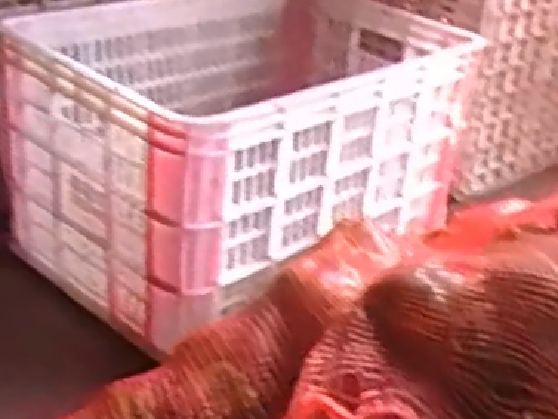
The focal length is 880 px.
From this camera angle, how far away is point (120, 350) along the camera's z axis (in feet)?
3.23

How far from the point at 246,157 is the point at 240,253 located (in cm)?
11.3

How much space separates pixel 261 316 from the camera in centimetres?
85.2

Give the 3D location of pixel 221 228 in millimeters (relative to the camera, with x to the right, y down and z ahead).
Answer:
(-57, 19, 872)

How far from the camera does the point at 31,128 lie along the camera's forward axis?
0.99m

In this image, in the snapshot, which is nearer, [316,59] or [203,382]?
[203,382]

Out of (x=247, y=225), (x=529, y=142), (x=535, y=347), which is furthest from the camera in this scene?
(x=529, y=142)

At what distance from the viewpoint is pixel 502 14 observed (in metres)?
1.20

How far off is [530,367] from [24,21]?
710 mm

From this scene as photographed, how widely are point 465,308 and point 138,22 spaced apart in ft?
1.96

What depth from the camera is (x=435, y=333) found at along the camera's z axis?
2.395 ft

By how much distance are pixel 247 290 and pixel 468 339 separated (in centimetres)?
30.3

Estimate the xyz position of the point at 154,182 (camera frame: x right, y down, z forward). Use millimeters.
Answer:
(-120, -26, 858)

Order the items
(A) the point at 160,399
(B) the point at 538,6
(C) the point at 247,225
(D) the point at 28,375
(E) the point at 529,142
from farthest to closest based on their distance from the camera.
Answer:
1. (E) the point at 529,142
2. (B) the point at 538,6
3. (D) the point at 28,375
4. (C) the point at 247,225
5. (A) the point at 160,399

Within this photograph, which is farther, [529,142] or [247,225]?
[529,142]

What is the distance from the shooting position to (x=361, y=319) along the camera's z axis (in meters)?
0.77

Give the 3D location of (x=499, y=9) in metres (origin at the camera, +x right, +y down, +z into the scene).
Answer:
(0.303, -0.274, 1.191)

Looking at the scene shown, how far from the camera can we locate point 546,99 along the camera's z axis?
1353mm

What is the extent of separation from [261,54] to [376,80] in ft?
1.09

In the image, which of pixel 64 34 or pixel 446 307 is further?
pixel 64 34

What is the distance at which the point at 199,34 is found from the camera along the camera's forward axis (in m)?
1.20

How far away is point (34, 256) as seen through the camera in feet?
3.56

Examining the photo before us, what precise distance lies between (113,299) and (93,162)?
0.17 metres
